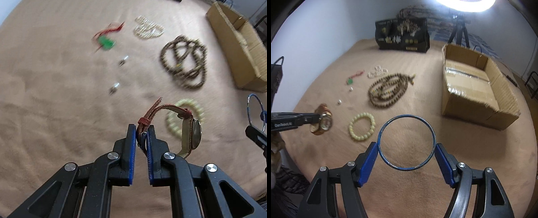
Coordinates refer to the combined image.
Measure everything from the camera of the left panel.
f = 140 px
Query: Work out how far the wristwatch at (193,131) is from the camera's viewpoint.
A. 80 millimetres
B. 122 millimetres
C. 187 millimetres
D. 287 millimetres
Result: B
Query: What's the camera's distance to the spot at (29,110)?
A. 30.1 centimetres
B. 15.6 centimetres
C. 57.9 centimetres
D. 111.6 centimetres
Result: B
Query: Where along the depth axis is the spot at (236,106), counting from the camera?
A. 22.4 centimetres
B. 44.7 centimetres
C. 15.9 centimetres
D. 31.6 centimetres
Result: A
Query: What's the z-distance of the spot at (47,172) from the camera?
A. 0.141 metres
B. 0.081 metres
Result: A
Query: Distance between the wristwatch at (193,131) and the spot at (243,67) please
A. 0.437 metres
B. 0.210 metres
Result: B
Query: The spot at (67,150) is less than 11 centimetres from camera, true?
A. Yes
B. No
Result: B
